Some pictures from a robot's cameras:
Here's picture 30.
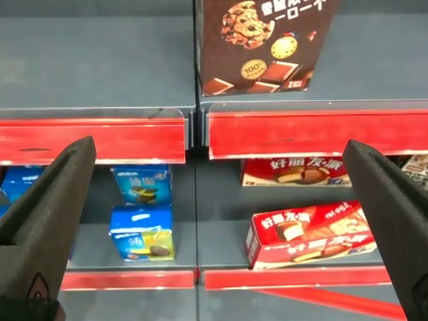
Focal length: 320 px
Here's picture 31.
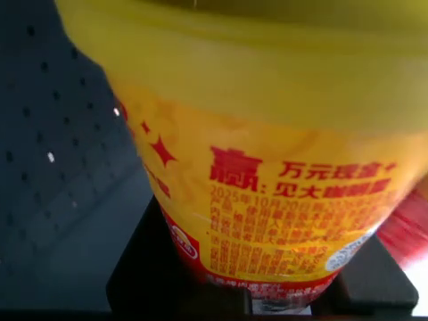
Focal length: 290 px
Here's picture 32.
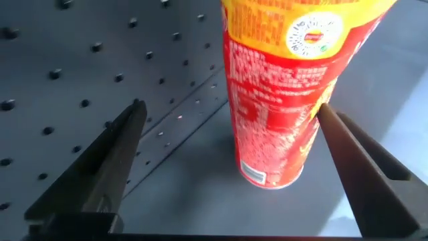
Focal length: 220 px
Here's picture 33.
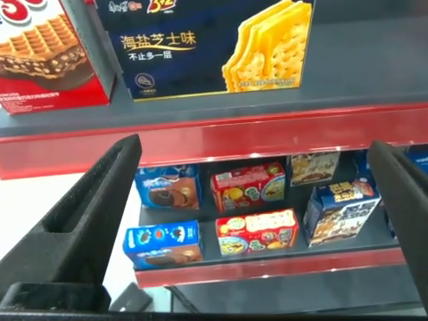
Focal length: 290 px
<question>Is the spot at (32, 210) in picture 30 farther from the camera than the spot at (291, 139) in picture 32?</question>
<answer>No</answer>
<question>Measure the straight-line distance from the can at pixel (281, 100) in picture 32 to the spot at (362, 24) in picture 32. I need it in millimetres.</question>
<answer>40 millimetres</answer>
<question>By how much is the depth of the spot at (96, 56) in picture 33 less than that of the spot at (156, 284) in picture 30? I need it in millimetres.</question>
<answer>348 millimetres</answer>
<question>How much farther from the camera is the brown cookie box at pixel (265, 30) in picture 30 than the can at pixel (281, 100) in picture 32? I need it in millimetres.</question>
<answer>129 millimetres</answer>
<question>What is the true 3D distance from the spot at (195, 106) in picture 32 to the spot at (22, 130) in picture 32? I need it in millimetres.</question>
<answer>134 millimetres</answer>
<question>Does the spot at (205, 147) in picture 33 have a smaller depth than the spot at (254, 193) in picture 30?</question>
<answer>Yes</answer>
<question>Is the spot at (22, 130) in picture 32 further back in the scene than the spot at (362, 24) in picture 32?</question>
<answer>Yes</answer>
